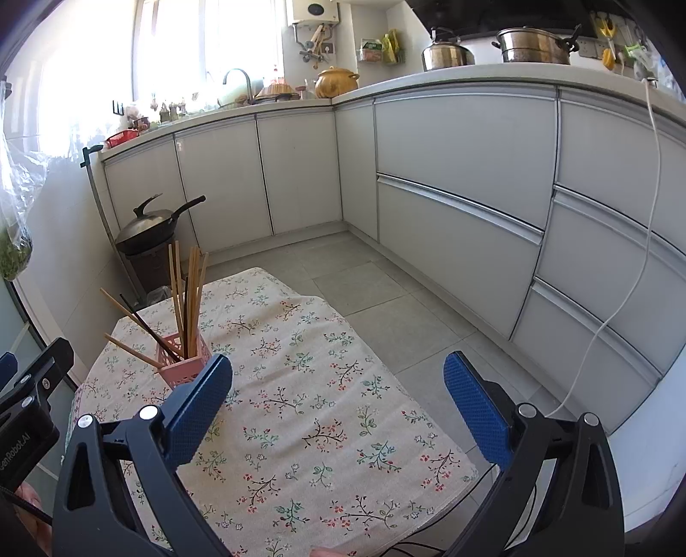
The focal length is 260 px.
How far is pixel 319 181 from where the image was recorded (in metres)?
1.32

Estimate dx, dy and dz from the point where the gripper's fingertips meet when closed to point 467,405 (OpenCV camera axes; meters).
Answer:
(0.048, 0.010, -0.045)

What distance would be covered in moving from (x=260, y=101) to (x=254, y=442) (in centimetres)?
155.2

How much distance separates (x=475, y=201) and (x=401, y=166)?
347 millimetres

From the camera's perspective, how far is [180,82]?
44.68 inches

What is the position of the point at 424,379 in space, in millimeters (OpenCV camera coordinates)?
(233, 261, 657)

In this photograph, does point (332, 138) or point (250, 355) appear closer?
point (250, 355)

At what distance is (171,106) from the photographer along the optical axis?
118.1 centimetres

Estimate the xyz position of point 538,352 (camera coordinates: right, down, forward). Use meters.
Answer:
(0.514, 0.179, 0.521)

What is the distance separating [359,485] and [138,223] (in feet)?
3.67

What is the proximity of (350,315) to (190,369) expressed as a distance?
0.66 m

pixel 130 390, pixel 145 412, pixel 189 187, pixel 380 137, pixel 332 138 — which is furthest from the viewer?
pixel 332 138

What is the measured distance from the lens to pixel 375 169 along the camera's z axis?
3.337ft

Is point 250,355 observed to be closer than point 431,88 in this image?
Yes

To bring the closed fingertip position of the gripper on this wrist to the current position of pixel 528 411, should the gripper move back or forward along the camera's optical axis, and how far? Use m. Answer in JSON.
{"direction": "back", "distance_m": 0.069}

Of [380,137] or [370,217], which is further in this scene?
[370,217]

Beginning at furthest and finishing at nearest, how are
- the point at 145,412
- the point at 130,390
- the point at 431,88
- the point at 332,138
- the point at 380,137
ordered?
the point at 332,138 > the point at 380,137 > the point at 431,88 > the point at 130,390 > the point at 145,412

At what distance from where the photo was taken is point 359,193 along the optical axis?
1.20m

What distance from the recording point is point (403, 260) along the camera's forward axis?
110.1 centimetres

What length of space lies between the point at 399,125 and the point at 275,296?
0.70m

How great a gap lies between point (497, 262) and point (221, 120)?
1240mm

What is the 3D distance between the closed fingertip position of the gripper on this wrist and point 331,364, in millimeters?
291

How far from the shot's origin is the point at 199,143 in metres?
0.97

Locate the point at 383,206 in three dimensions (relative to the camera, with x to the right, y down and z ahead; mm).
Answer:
(184, -319, 1058)

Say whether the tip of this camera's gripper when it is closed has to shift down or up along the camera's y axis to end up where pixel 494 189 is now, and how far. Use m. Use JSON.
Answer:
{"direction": "up", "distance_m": 0.266}

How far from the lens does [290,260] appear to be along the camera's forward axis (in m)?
1.30

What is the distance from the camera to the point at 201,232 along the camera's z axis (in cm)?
119.0
